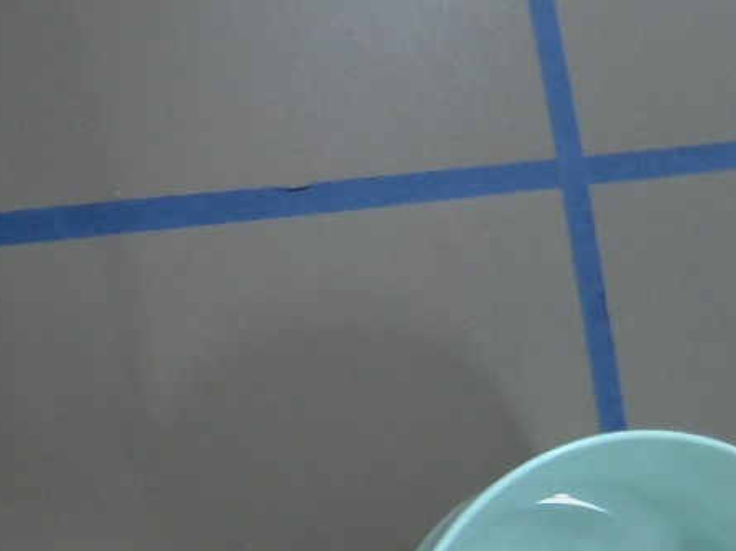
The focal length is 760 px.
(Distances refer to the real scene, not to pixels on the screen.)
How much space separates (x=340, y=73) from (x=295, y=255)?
6.2 centimetres

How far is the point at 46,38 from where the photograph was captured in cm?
22.9

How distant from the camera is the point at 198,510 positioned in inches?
8.62

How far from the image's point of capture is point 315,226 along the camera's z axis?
0.240 meters

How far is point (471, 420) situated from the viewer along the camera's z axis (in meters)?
0.243

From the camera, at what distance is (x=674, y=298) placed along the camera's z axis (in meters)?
0.267

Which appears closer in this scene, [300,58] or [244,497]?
[244,497]

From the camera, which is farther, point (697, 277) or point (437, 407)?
point (697, 277)

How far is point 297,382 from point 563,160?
0.118 metres

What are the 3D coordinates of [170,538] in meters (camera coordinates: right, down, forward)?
(-0.057, 0.077, 0.216)

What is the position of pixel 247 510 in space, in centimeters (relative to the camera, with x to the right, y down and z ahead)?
(-3.6, 7.0, 22.2)

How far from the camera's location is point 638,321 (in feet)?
0.860

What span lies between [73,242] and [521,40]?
0.529ft

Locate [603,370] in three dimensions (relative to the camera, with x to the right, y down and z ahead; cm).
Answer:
(7.8, 3.2, 25.7)

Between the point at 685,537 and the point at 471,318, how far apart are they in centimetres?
8.9

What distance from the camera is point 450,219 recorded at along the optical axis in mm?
251

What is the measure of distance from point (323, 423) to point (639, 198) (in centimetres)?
13.4

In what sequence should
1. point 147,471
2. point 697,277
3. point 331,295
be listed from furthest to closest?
point 697,277 > point 331,295 > point 147,471

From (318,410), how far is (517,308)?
0.074 metres

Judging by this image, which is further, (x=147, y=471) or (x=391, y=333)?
(x=391, y=333)

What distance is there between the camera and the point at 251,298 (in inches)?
9.13

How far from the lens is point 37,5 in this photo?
0.230 meters

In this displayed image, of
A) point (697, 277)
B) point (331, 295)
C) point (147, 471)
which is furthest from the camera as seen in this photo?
point (697, 277)
